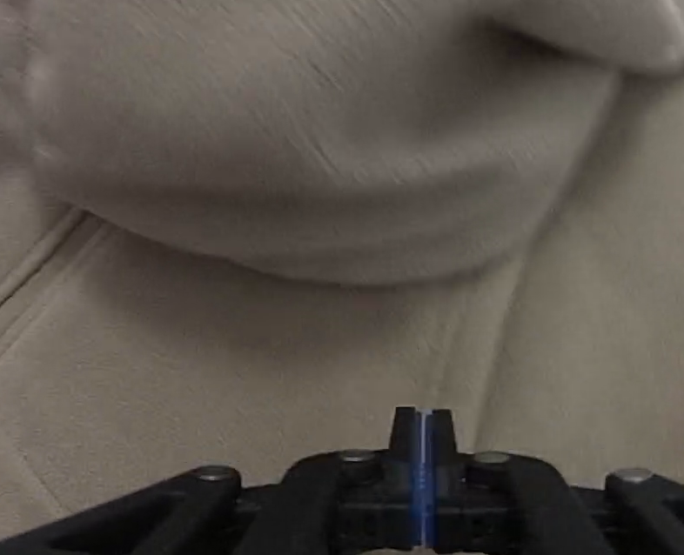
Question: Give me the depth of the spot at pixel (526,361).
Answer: 21.6 cm

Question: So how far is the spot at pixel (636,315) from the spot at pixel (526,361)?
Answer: 4.5 cm

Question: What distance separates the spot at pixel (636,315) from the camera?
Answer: 21.7 cm

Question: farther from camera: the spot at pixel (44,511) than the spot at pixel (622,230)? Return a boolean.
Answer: false

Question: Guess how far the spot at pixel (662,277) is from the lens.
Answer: 22.0 cm

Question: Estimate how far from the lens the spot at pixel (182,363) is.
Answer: 21.0 cm

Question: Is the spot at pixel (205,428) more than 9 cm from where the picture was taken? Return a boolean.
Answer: true

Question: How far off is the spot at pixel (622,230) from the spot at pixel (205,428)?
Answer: 16.5 cm

